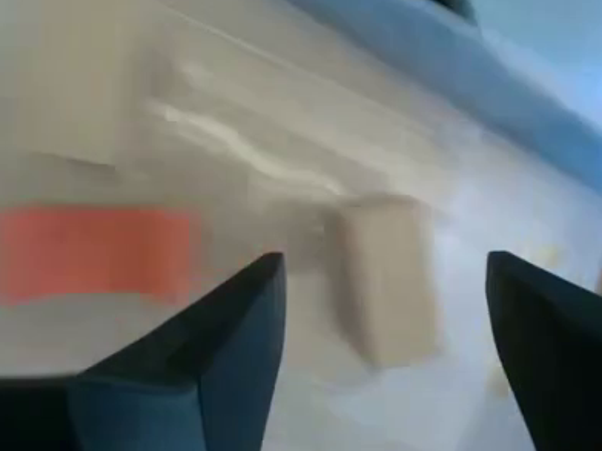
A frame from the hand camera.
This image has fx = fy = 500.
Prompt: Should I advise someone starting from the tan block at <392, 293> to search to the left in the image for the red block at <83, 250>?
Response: yes

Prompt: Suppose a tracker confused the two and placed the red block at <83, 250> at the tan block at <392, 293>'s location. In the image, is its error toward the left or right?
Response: right

